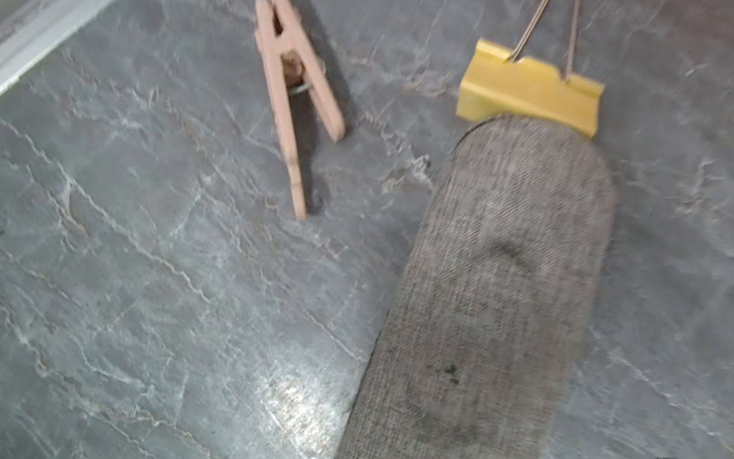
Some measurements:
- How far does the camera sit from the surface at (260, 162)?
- 7.1 inches
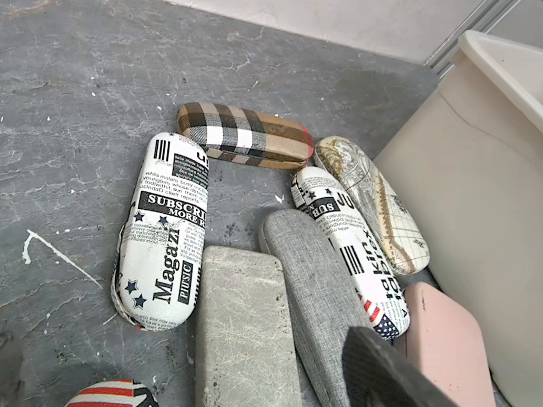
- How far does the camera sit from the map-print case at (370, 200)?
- 16.0 inches
